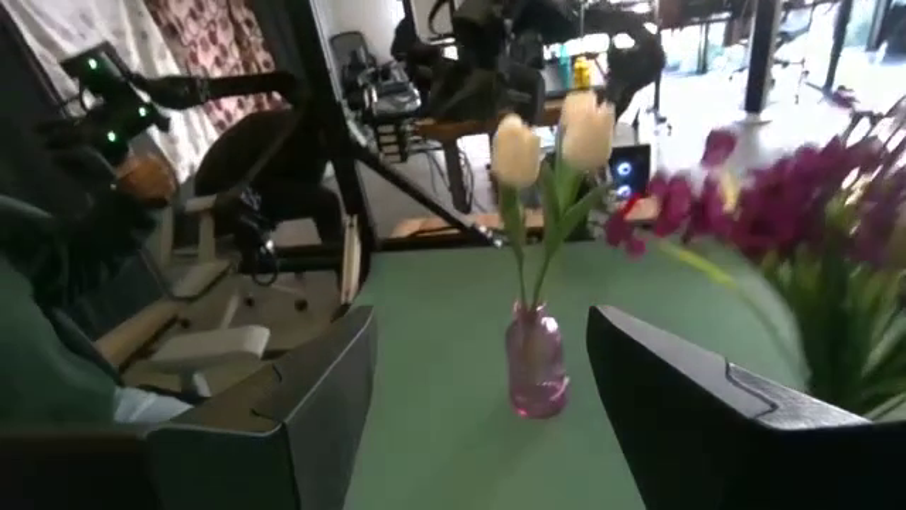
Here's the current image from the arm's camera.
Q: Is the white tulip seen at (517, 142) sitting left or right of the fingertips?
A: Right.
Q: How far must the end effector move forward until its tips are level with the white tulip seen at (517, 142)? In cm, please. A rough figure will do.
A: 23 centimetres.
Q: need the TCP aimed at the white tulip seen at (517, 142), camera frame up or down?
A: Up.
